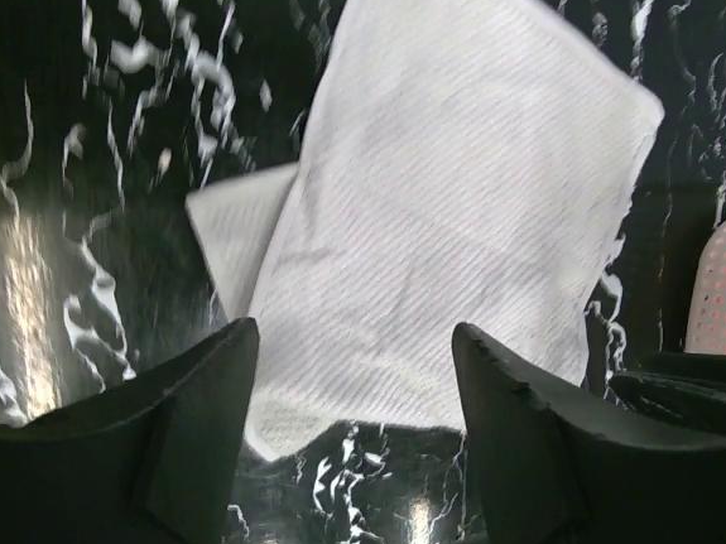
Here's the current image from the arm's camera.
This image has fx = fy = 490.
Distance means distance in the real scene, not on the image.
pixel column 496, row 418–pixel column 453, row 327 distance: 206 mm.
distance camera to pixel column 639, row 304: 375 mm.
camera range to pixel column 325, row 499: 297 mm.
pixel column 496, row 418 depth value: 105 mm.
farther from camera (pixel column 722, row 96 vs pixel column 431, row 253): Pixel column 722, row 96.
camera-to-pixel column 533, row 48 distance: 301 mm.
